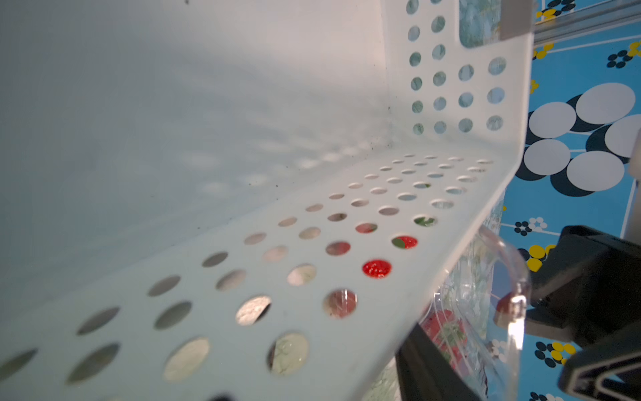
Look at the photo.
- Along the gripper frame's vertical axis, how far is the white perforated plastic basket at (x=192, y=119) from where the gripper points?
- 7.1 centimeters up
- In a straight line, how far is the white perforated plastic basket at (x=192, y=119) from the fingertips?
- ~9.5 centimeters
